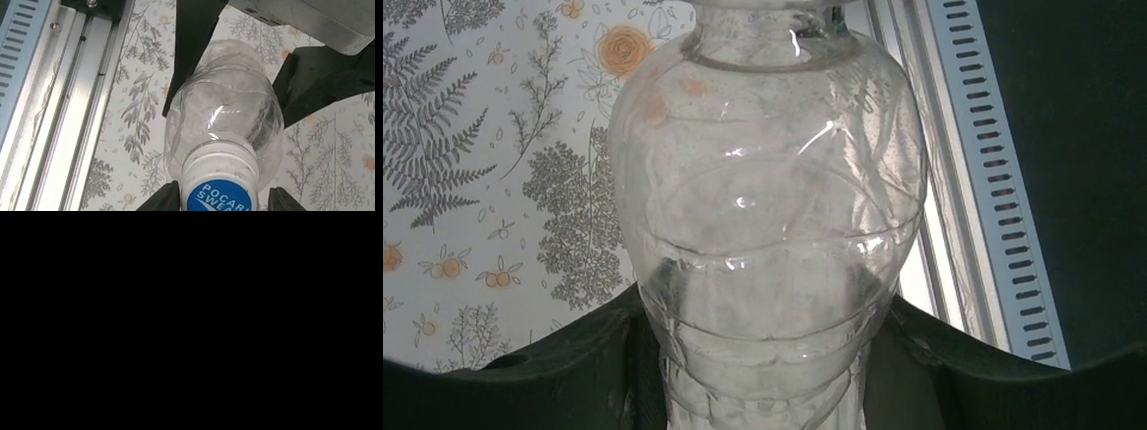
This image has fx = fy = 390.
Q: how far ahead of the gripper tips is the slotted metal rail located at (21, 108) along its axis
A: About 20.8 centimetres, forward only.
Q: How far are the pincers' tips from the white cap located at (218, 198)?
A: It measures 0.9 centimetres.
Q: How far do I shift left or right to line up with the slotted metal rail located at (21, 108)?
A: Around 21.7 centimetres to the left.
